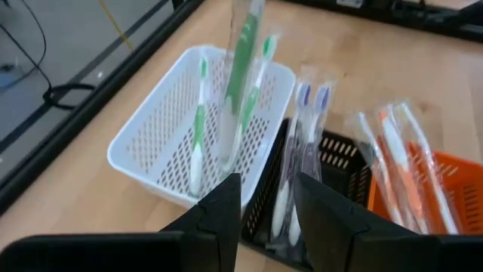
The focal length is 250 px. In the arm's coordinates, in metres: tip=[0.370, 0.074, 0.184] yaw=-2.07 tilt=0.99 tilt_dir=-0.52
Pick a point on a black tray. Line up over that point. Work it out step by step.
Black tray: pixel (336, 151)
Going straight down, the gripper lands at: (250, 250)
Gap right in the picture ≈ 0.106 m
Gap up in the picture ≈ 0.113 m
Picture right, in the arm's axes = (cos(yaw), sin(yaw)) = (cos(-2.07), sin(-2.07)) = (-0.479, -0.878)
Picture up, in the arm's axes = (-sin(yaw), cos(yaw)) = (0.878, -0.479)
Move = gap right × picture right + gap up × picture up = 0.106 × (-0.479, -0.878) + 0.113 × (0.878, -0.479) = (0.048, -0.147) m
Target = tip + move = (0.370, 0.074) + (0.048, -0.147) = (0.418, -0.073) m
Distance to move = √(0.048² + (-0.147)²) = 0.155 m
Lined up before moving (within 0.02 m)? 0.155 ≥ 0.02, so no
